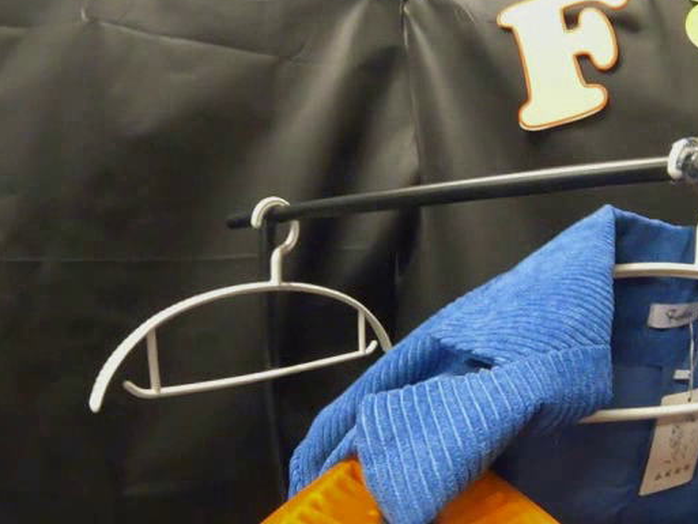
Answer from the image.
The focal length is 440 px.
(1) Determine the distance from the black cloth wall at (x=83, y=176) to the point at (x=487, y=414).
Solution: 56.2 centimeters.
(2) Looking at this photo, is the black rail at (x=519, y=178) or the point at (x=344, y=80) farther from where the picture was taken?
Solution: The point at (x=344, y=80).
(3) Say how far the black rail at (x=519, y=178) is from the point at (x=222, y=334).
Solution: 46.2 centimeters.
